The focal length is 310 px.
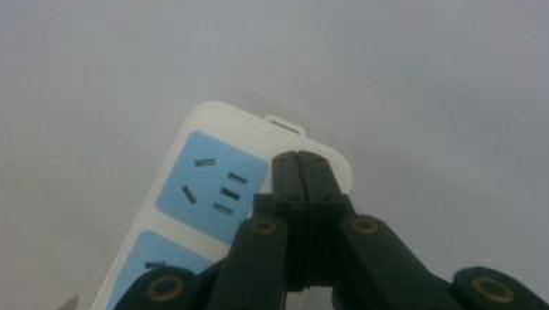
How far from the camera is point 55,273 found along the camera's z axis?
14.3cm

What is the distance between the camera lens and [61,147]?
0.499 ft

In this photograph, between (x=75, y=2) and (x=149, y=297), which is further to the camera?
(x=75, y=2)

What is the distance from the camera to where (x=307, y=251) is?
81mm

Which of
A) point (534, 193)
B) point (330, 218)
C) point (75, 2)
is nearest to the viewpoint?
point (330, 218)

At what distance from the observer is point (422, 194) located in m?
0.14

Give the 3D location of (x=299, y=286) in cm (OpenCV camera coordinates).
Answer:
(0.7, 3.5, 8.2)

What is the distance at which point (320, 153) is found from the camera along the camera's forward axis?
0.326ft

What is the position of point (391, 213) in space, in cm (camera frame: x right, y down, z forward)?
(5.4, 2.7, 14.3)

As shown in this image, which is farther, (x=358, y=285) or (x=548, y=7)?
(x=548, y=7)

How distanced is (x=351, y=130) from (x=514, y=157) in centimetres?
7.7

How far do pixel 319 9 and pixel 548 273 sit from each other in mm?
163

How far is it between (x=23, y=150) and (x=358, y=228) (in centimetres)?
16.8

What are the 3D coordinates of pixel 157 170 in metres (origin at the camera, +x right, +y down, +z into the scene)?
(-0.057, 0.008, 0.149)

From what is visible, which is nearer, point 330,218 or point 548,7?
point 330,218

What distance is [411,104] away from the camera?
5.94 inches

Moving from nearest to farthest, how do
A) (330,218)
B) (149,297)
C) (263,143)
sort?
(149,297), (330,218), (263,143)

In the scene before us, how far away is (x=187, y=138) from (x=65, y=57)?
0.10 m

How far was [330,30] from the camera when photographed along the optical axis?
0.519ft

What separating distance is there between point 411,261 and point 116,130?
0.473 feet

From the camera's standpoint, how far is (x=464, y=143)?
0.483ft

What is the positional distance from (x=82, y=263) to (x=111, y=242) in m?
0.02

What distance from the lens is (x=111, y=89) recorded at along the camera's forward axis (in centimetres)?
15.6
